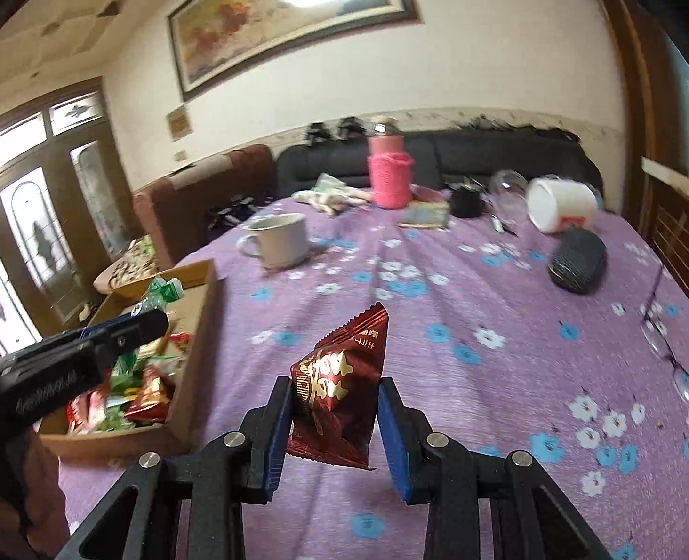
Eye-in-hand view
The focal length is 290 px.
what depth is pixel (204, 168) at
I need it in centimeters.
~139.5 cm
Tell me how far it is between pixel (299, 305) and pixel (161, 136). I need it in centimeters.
~290.0 cm
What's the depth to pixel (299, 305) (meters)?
~0.319 m
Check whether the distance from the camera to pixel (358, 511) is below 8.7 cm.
no
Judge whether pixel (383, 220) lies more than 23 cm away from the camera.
yes
